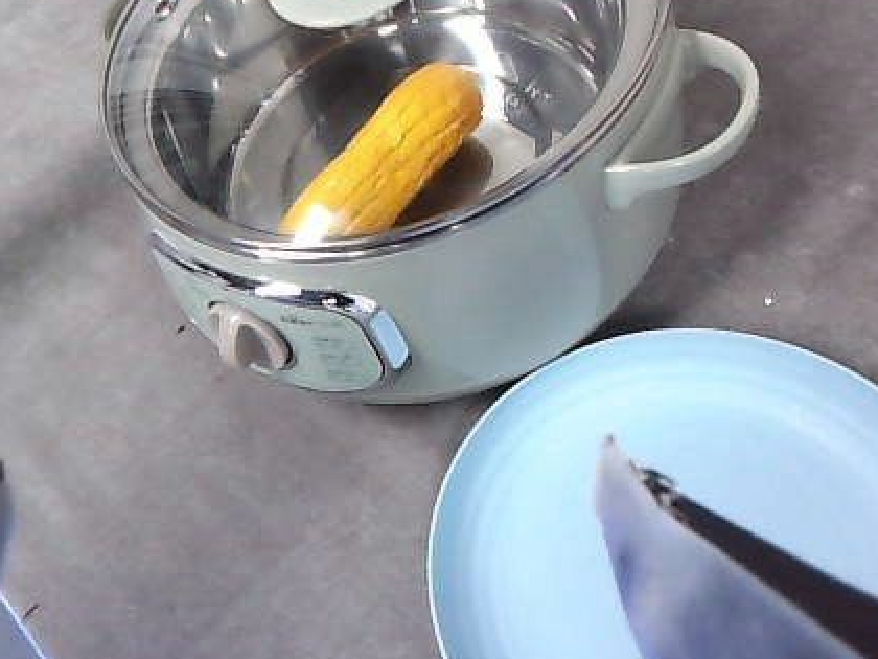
1. Tell me the sideways offset of the plate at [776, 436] relative to the end effector. In centimeters, please.
right 18.8 centimetres
2. How much distance separates the camera from the corn (centimeters)?
41.6 centimetres
3. Does reaching the corn mean moving the hand left or right?
right
4. Would the gripper still be short of the plate after advancing 10 centimetres in the direction it points?
yes
